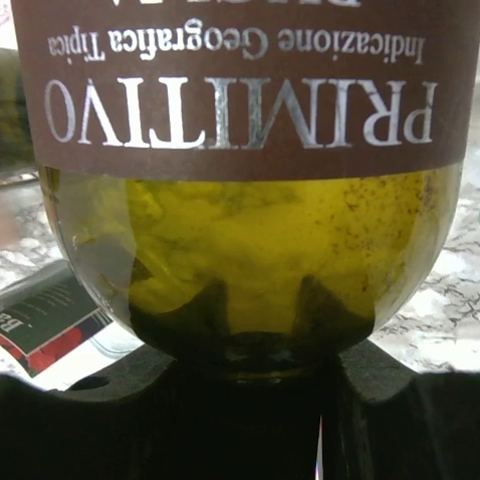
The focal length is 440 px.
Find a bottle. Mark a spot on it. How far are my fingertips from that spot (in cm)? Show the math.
Where the fingertips would meet: at (269, 299), depth ≈ 14.9 cm
Bottle: at (251, 123), depth ≈ 6.2 cm
Forward = object depth - fingertip depth = 6.2 - 14.9 = -8.7 cm
Right of the fingertips ≈ 0.1 cm
Down from the fingertips ≈ -3.6 cm
Total distance = √(forward² + right² + down²) = √((-8.7)² + 0.1² + (-3.6)²) = 9.4 cm
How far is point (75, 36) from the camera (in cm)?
6.3
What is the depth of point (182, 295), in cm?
7.4
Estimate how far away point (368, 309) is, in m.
0.082
